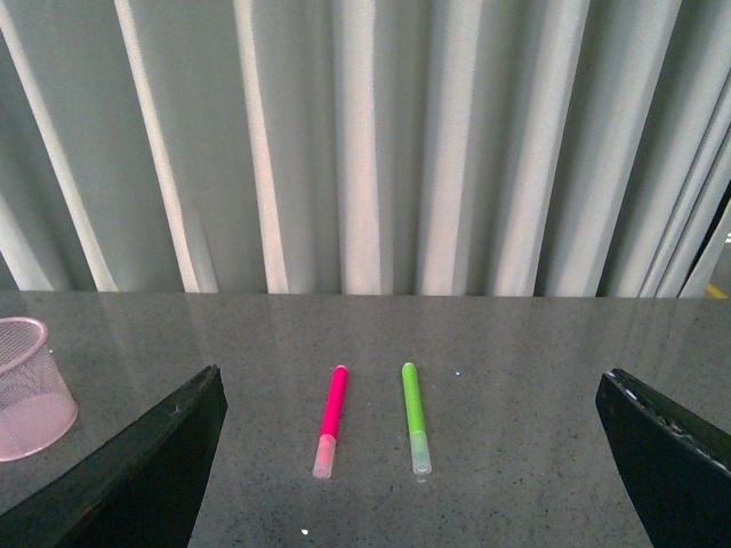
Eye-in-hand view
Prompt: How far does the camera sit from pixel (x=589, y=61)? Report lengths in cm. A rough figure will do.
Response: 52 centimeters.

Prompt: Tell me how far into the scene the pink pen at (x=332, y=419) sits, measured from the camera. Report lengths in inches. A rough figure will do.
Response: 17 inches.

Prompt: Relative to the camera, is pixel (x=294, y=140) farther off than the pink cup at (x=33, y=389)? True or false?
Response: True.

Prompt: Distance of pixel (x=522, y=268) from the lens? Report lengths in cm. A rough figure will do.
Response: 63 centimeters.

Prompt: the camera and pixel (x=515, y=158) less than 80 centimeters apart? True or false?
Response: True.

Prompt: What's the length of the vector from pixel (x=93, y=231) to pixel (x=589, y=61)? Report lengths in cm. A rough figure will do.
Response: 66 centimeters.

